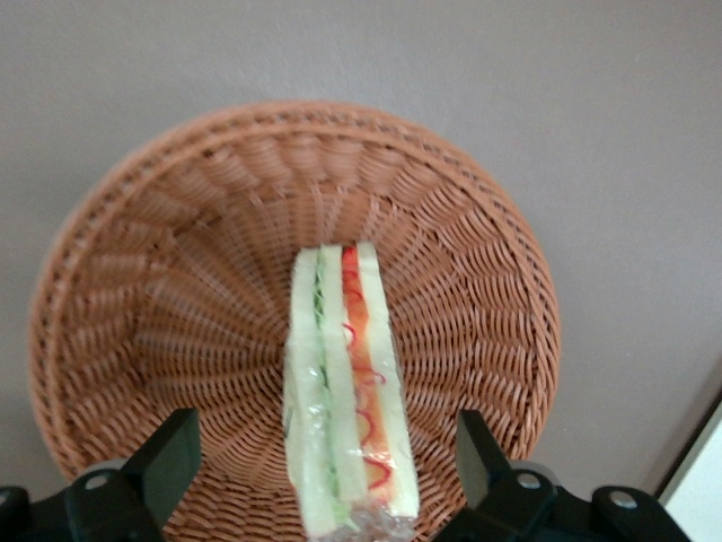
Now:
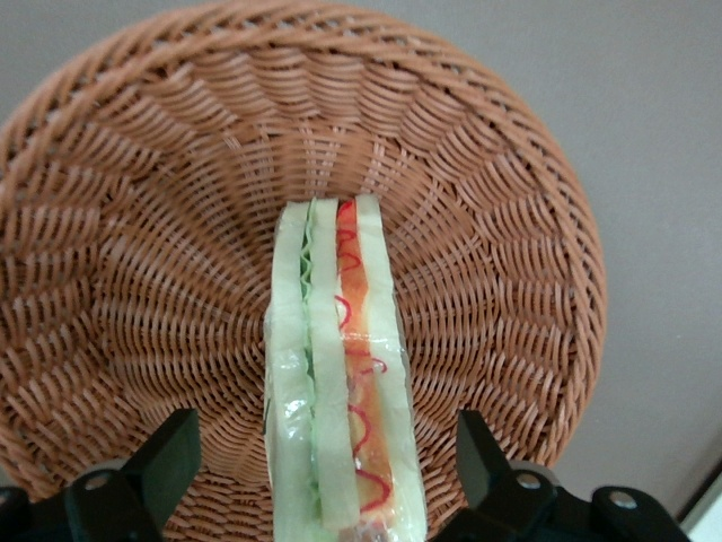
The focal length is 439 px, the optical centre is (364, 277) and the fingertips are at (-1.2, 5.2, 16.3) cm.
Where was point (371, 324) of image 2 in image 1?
[372, 346]
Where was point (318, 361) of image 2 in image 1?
[331, 375]
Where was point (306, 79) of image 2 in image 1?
[318, 154]
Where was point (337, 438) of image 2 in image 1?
[349, 433]
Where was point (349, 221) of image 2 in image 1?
[351, 264]
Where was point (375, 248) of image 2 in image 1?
[373, 286]
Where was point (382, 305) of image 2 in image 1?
[380, 330]
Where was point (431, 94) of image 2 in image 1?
[415, 166]
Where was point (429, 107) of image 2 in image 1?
[414, 175]
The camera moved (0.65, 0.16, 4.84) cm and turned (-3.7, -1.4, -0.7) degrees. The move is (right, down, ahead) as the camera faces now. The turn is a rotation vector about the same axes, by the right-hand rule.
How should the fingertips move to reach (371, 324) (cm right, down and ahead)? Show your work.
Match in image 1: (372, 346)
Lens distortion: small
Corrected for the turn = (372, 346) rotated by (3.7, 1.4, 0.7) degrees = (382, 317)
Shift in x = 382 - 371 = 11 px
Pixels from centre = 382 - 364 = 18 px
Depth = (focal length * move right - pixels from centre * move ahead) / shift = (439 * 0.65 - 18 * 4.84) / 11 = (285.35 - 87.12) / 11 = 198.23 / 11 = 18.0 cm
Right of the camera = (x - centre x) * depth / focal length = (371 - 364) * 18.0 / 439 = 0.3 cm
Down from the camera = (y - centre y) * depth / focal length = (324 - 277) * 18.0 / 439 = 1.9 cm
From the fingertips = (right, down, depth) - fingertips = (0.3, 1.9, 18.0) - (-1.2, 5.2, 16.3) = (1.5, -3.3, 1.7) cm
Between the fingers? no
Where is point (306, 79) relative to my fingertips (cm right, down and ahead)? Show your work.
Match in image 1: (318, 154)
Lens distortion: small
Corrected for the turn = (318, 154) rotated by (3.7, 1.4, 0.7) degrees = (330, 123)
Shift in y = 123 - 79 = 44 px
Pixels from centre = 123 - 277 = -154 px
Depth = (focal length * move down - pixels from centre * move ahead) / shift = (439 * 0.16 - (-154) * 4.84) / 44 = (70.24 - (-745.36)) / 44 = 815.6 / 44 = 18.5 cm
Right of the camera = (x - centre x) * depth / focal length = (306 - 364) * 18.5 / 439 = -2.4 cm
Down from the camera = (y - centre y) * depth / focal length = (79 - 277) * 18.5 / 439 = -8.3 cm
From the fingertips = (right, down, depth) - fingertips = (-2.4, -8.3, 18.5) - (-1.2, 5.2, 16.3) = (-1.2, -13.5, 2.2) cm
Between the fingers? no
